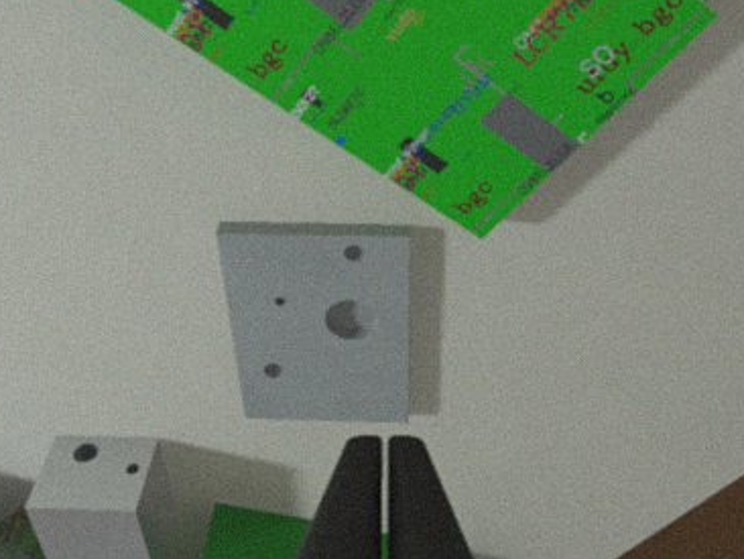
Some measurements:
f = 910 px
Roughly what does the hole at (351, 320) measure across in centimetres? Around 2.9 cm
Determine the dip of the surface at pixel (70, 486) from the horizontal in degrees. Around 90 deg
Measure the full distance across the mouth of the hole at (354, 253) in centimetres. Around 1.1 cm
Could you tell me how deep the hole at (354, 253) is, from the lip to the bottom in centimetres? Around 0.5 cm
